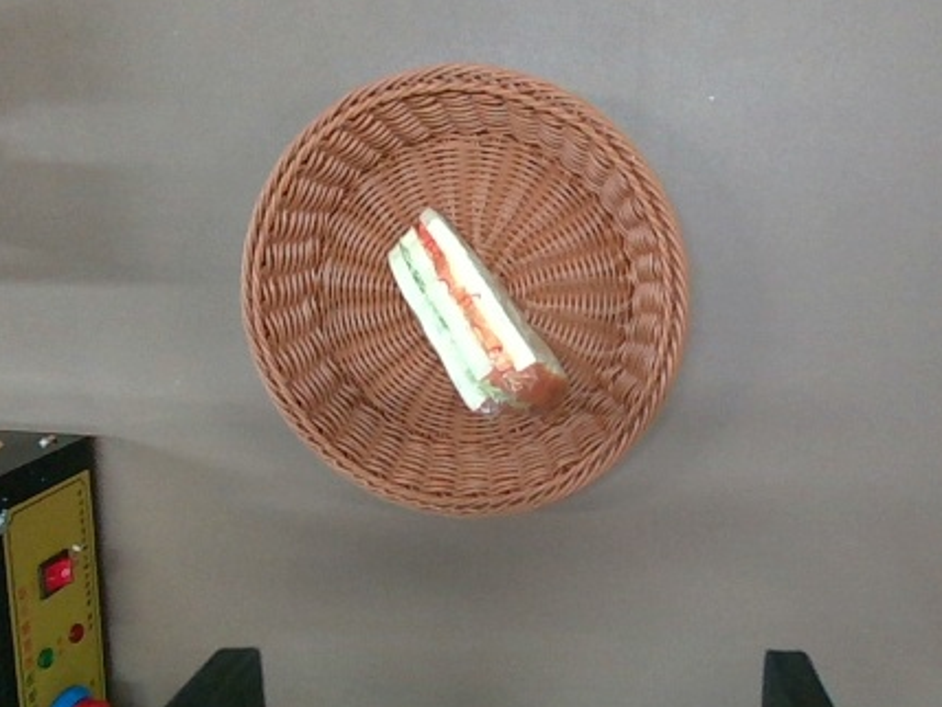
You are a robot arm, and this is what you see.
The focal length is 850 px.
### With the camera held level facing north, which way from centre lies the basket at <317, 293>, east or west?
West

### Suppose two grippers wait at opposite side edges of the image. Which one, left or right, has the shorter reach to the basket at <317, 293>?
Left

